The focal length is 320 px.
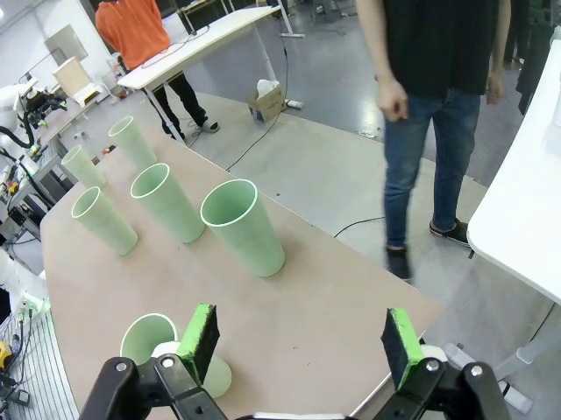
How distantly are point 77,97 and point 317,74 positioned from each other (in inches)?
89.88

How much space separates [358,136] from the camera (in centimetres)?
218.2

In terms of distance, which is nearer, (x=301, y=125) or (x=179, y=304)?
(x=179, y=304)

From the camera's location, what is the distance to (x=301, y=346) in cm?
44.1

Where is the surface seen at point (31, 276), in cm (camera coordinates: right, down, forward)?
(-91.0, 20.7, 88.5)

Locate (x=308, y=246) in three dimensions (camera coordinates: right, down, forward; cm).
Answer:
(5.0, 4.6, 55.5)

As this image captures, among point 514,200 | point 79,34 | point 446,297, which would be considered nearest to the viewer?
point 514,200

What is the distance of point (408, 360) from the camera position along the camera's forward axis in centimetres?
9.3

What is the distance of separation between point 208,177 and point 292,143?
1660 mm

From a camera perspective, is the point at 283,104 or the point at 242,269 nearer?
the point at 242,269

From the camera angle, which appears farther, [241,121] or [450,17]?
[241,121]

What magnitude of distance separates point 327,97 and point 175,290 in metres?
2.50

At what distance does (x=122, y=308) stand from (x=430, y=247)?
141.6 centimetres

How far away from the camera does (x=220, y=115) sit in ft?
9.92

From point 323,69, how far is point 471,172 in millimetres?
2022

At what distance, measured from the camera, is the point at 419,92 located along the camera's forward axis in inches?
30.78

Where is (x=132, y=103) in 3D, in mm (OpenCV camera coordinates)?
(-2413, -1917, 4544)

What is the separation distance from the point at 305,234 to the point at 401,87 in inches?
20.51

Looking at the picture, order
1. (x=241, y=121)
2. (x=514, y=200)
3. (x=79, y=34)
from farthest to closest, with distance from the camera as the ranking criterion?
(x=79, y=34) > (x=241, y=121) > (x=514, y=200)

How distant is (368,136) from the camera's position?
84.79 inches

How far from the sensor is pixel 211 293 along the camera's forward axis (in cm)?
55.4

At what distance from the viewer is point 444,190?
1239mm

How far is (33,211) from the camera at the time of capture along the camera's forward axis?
2297 mm
